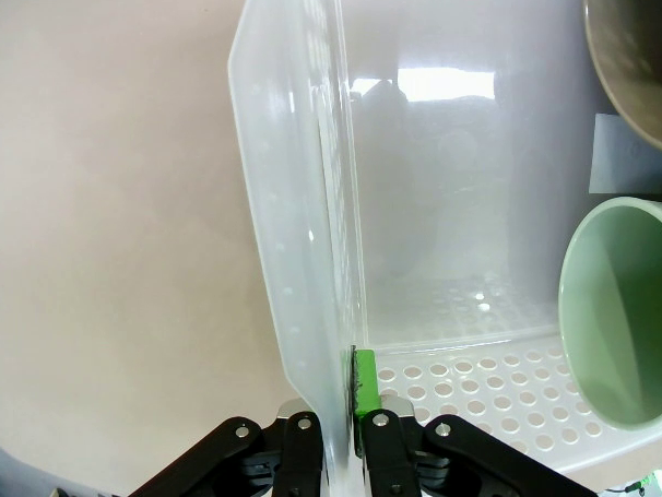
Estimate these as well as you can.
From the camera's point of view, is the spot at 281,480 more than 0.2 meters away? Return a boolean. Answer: false
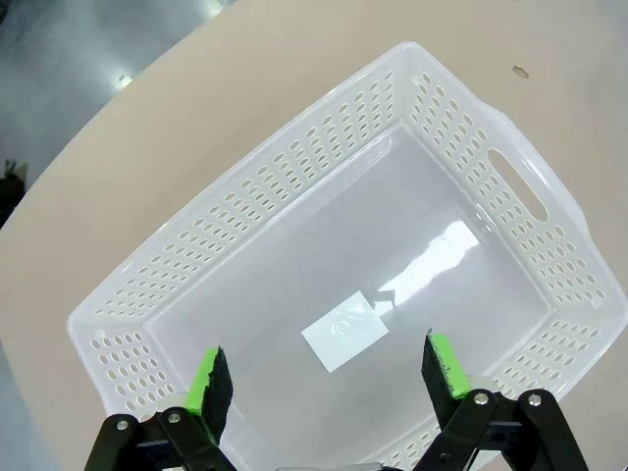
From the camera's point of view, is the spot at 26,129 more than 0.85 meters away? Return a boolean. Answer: true
